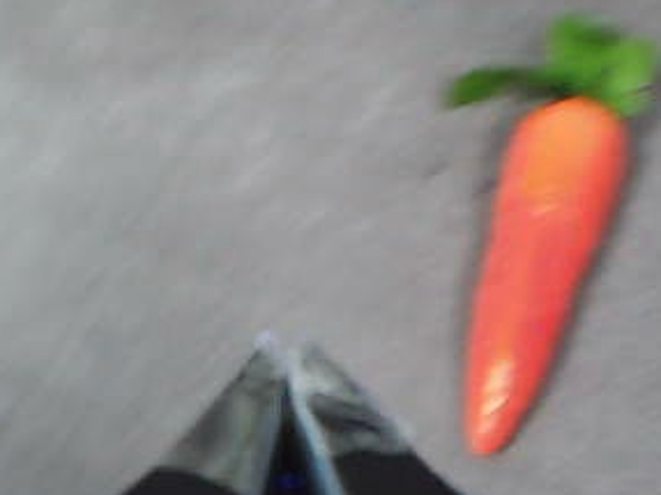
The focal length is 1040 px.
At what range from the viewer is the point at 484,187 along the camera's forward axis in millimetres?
439

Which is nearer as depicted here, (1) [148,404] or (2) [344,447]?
(2) [344,447]

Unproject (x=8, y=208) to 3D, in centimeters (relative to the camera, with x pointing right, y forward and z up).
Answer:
(-15.4, 49.0, 1.9)

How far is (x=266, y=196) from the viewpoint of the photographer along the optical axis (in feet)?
1.51

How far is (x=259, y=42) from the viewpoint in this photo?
0.51m

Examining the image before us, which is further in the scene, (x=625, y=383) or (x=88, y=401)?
(x=88, y=401)

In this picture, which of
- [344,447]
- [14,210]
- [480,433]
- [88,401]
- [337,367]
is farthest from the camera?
[14,210]

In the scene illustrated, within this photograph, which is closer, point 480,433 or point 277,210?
point 480,433

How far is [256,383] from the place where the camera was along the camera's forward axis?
11.9 centimetres

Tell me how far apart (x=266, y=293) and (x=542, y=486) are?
0.440 feet

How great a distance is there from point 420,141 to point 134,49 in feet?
0.55

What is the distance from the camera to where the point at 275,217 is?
45.2 centimetres

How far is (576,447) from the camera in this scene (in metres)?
0.37

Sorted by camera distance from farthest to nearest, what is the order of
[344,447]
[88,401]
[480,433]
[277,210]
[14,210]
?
[14,210]
[277,210]
[88,401]
[480,433]
[344,447]

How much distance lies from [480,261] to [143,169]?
0.545ft

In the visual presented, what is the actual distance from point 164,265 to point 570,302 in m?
0.17

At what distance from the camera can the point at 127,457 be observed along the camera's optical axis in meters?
0.41

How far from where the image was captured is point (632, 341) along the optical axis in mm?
387

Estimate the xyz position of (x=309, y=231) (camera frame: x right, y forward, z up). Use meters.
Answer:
(-0.009, 0.444, 0.007)

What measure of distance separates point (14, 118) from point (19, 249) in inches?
3.31

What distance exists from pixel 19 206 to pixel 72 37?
0.11 m

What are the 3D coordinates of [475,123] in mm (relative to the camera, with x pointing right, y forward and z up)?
(64, 456, 55)

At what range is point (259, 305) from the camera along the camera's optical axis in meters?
0.43
